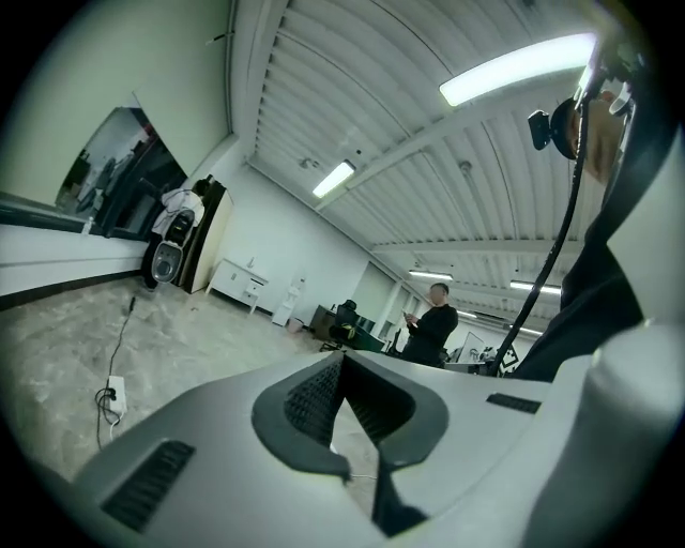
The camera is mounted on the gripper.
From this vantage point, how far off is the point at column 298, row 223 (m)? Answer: approx. 3.77m
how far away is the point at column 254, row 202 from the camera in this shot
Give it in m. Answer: approx. 3.22m
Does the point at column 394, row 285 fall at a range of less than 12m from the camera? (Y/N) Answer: Y
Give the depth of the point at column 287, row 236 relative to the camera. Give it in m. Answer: approx. 3.68m
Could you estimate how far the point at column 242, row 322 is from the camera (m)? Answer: approx. 2.42m
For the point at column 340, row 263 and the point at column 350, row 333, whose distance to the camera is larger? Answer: the point at column 340, row 263
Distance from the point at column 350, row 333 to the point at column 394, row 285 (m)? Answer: approx. 3.27m
